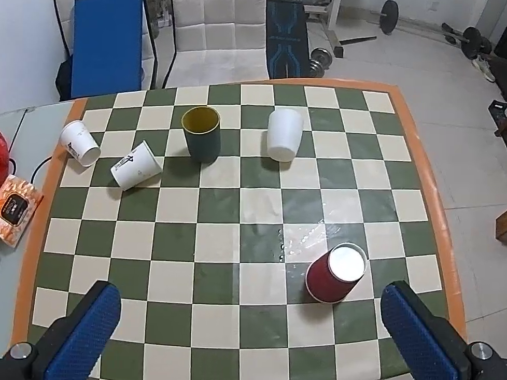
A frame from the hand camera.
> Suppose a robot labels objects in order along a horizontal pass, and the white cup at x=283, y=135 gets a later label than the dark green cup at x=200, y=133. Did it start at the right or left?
Left
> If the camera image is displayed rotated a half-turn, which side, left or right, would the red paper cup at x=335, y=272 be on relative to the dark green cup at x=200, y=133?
Left
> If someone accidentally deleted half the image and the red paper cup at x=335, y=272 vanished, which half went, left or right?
Right
